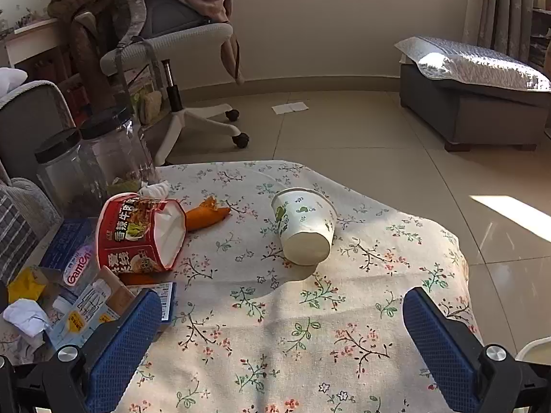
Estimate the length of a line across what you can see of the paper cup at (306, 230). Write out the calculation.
True size ≈ 9.8 cm
Endpoints: (299, 187), (313, 266)
Size in the image = √((313 - 299)² + (266 - 187)²) = 80 px
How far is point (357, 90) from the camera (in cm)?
163.0
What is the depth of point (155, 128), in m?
1.168
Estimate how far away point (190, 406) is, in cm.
21.4
